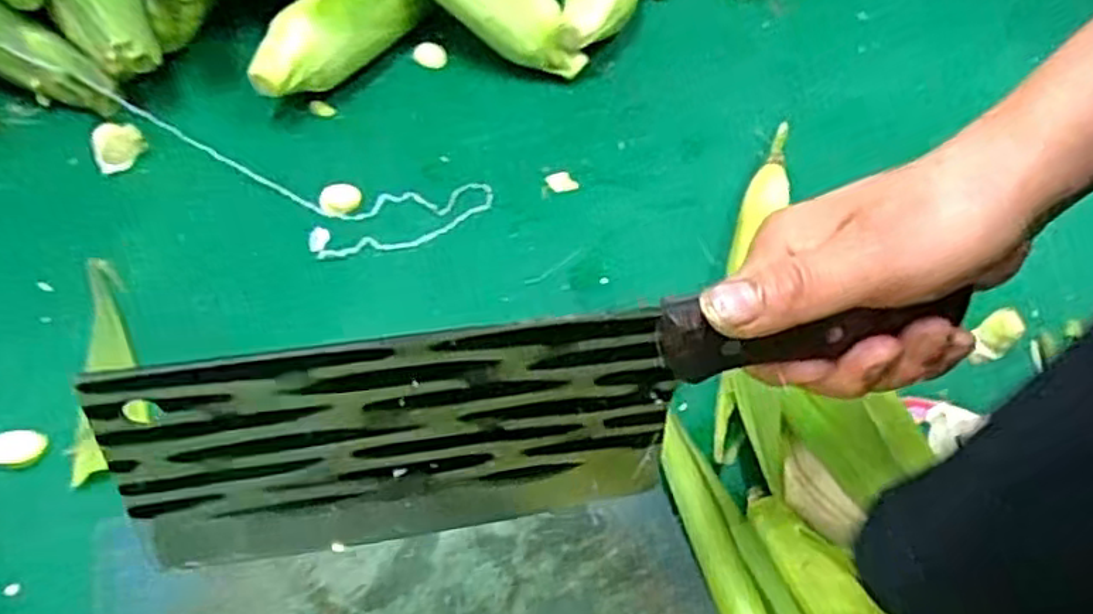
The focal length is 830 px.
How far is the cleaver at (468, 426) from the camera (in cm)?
29.2
